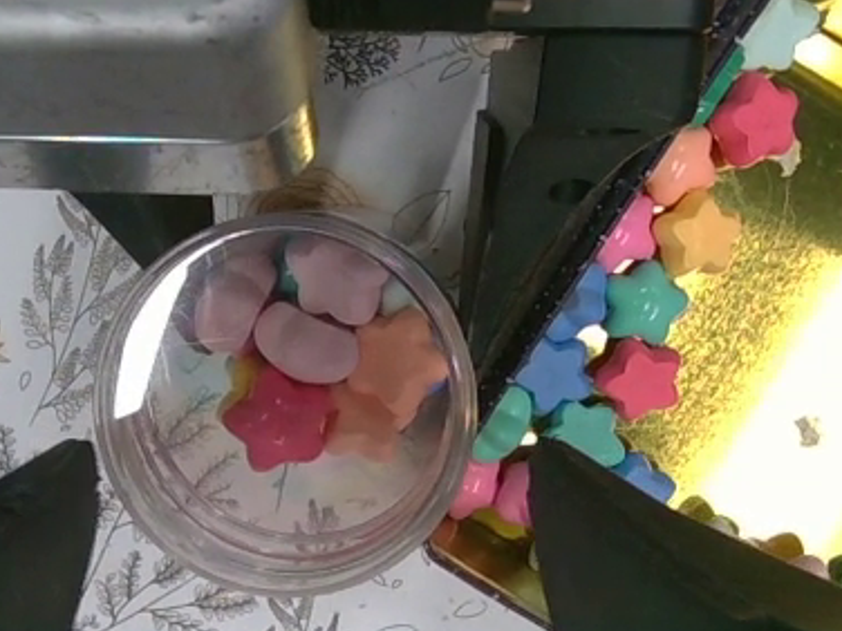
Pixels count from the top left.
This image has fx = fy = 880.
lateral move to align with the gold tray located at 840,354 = 15.1 centimeters to the right
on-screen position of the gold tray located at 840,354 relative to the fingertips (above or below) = above
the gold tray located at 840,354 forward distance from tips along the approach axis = 7.9 centimeters
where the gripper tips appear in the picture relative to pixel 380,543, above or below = above
